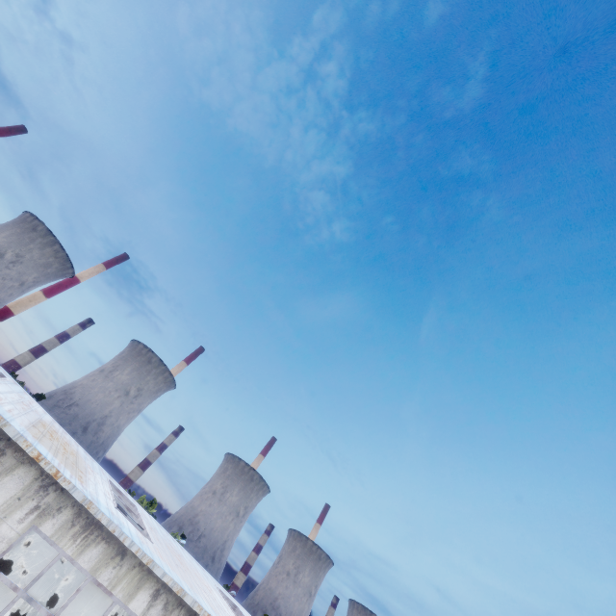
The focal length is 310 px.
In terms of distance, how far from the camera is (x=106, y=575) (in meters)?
8.95

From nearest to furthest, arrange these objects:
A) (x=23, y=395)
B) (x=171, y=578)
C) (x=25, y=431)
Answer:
(x=25, y=431) < (x=171, y=578) < (x=23, y=395)

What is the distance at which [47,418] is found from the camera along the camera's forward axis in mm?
13891

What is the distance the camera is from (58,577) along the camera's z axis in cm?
1936

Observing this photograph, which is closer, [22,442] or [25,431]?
[22,442]

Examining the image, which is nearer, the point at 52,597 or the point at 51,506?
the point at 51,506

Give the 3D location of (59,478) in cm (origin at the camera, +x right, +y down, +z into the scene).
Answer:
(-690, 474, 855)

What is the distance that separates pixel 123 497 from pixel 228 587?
52.8 metres

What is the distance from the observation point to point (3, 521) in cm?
797

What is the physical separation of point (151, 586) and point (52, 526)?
3574 millimetres

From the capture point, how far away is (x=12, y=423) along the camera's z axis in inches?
329

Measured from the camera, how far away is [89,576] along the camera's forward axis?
8.76 meters

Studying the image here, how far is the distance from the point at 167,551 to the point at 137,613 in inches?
136

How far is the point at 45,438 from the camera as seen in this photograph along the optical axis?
10.4m

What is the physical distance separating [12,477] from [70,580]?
61.2ft

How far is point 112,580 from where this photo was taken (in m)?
9.00

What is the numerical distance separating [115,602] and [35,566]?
1655 centimetres

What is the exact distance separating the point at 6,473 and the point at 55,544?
2.39 m

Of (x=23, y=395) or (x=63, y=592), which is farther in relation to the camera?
(x=63, y=592)

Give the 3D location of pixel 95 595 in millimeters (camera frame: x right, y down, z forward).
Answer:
(-13943, 18875, 20234)

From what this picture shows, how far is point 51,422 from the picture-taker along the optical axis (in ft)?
45.7

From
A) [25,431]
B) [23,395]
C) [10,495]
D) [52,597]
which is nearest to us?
[10,495]

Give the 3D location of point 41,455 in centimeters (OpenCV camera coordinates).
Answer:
(-730, 405, 845)
